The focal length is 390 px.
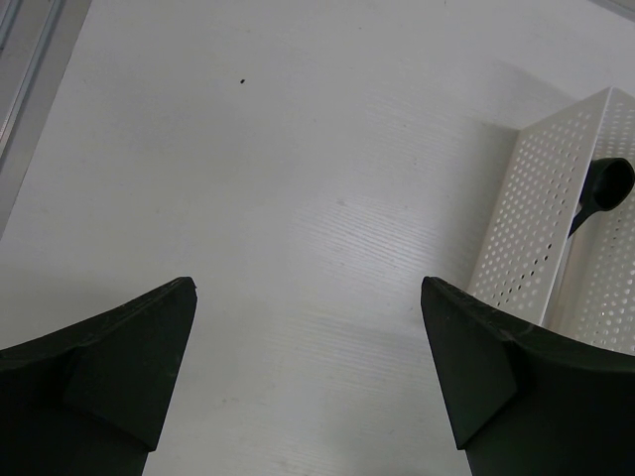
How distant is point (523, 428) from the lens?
74mm

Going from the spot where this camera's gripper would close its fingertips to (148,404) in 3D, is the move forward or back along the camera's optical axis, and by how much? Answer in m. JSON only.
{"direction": "back", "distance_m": 0.041}

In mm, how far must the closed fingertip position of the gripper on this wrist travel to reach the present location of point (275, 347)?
195

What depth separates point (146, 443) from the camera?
0.352 feet

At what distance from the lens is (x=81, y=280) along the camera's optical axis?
0.992 ft

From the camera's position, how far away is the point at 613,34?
41.8 centimetres

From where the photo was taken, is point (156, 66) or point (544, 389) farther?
point (156, 66)

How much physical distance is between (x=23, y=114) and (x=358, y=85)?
283mm

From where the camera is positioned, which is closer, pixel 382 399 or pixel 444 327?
pixel 444 327

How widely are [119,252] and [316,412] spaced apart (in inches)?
8.26

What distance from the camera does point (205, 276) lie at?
0.321m

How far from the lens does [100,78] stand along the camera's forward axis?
12.35 inches

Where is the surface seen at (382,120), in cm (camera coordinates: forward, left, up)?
(35.9, -5.7, 11.4)

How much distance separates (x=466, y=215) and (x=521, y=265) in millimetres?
80

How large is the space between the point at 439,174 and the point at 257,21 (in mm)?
215

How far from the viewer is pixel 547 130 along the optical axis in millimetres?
342

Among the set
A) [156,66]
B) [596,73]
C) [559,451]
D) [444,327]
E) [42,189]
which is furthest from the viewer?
[596,73]

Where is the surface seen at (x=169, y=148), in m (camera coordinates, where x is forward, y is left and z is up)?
(0.321, 0.126, 0.079)

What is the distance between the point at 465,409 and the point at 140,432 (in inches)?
3.47

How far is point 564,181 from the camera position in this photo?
0.297 metres

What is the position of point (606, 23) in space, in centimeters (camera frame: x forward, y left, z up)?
(41.7, -31.0, 23.9)

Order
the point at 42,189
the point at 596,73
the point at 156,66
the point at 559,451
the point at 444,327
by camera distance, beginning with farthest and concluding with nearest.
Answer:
the point at 596,73 > the point at 156,66 > the point at 42,189 > the point at 444,327 > the point at 559,451

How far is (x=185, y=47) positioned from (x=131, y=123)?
0.264 ft

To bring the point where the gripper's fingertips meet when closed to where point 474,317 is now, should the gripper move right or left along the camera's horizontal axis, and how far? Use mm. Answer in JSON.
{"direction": "right", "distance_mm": 45}

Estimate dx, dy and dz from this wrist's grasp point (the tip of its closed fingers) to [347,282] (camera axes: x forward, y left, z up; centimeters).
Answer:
(19.4, -3.0, -1.8)

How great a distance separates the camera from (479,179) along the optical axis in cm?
37.5
